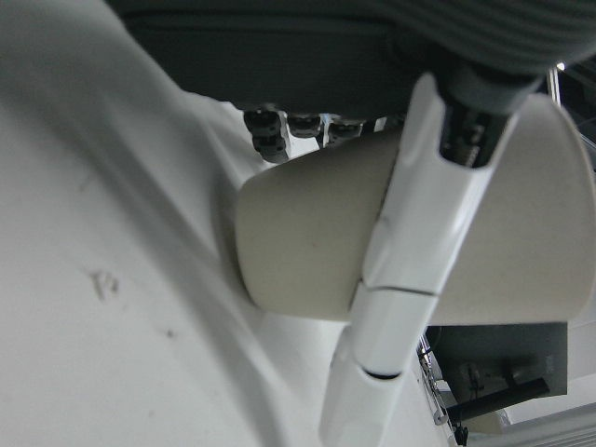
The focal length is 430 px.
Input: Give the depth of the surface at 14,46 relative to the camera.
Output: 0.091 meters
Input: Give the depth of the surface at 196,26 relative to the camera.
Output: 0.073 meters
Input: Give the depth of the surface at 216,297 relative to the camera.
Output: 0.136 meters
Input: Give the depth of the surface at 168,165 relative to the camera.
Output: 0.138 meters
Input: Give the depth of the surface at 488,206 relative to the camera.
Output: 0.102 meters
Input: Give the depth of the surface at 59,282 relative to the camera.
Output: 0.079 meters
